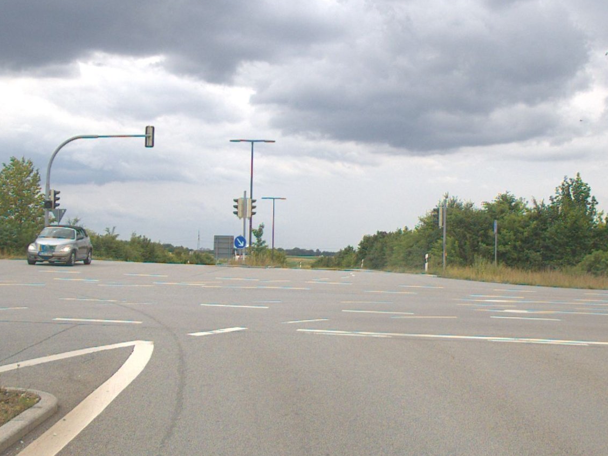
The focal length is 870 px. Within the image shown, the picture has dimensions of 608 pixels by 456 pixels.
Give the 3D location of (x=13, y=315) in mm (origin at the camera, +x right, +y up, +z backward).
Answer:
(-4941, -1419, -14827)

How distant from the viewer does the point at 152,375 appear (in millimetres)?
9269

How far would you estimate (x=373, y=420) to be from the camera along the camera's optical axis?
7494 mm

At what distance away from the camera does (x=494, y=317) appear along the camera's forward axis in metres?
17.4

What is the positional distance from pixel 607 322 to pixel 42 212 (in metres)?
38.1

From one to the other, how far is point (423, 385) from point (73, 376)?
370cm

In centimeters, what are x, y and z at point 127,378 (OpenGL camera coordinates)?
(-183, -148, -901)

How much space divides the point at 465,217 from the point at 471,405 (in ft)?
137

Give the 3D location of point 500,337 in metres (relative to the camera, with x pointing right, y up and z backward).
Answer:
(3.14, -1.66, -13.84)

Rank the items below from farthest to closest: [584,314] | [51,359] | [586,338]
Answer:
1. [584,314]
2. [586,338]
3. [51,359]

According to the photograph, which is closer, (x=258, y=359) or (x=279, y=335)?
(x=258, y=359)

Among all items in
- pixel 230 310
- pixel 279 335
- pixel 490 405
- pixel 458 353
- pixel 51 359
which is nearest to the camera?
pixel 490 405

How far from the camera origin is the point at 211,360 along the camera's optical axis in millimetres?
10434

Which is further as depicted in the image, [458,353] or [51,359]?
[458,353]

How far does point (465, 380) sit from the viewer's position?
381 inches

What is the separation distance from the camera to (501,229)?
48.7 m

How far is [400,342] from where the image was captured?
12.8m

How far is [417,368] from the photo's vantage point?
411 inches

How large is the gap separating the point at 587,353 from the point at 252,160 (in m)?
37.9

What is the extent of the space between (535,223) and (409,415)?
41.4 m

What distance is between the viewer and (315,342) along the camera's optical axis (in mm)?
12614

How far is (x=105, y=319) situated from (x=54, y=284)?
8879 millimetres
